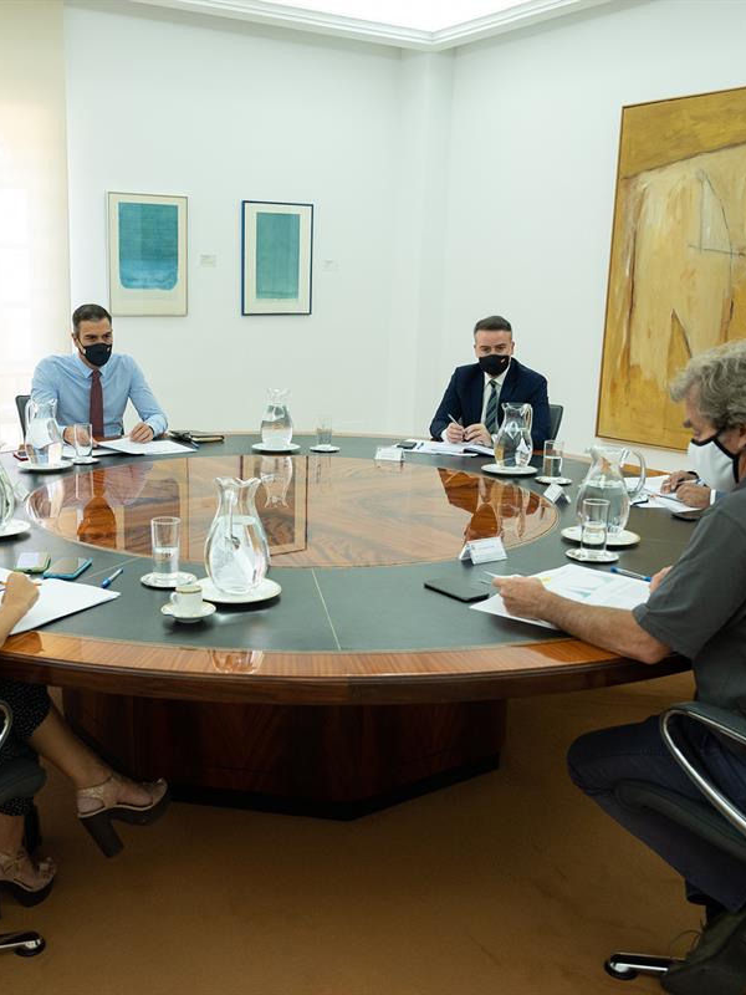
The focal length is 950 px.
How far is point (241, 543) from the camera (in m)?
2.039
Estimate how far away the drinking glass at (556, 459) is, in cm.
318.4
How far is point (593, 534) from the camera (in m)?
2.375
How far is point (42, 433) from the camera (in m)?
3.350
